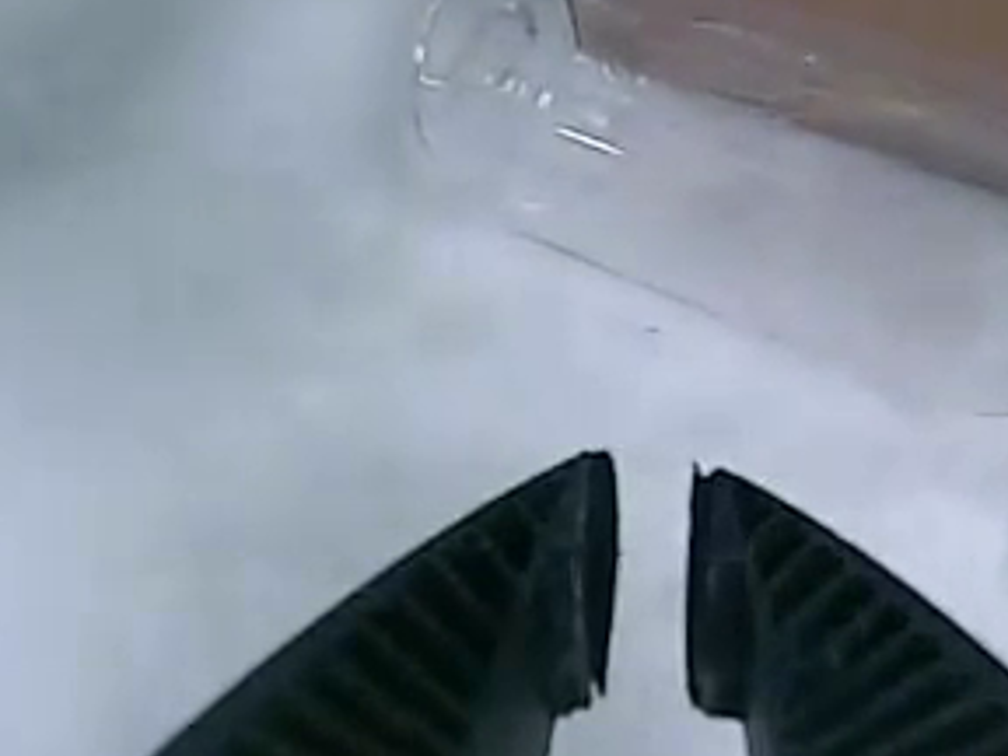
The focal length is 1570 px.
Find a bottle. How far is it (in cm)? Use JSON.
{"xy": [757, 166], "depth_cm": 23.3}
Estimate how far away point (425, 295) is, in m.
0.224
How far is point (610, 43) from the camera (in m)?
0.247
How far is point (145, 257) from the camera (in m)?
0.231
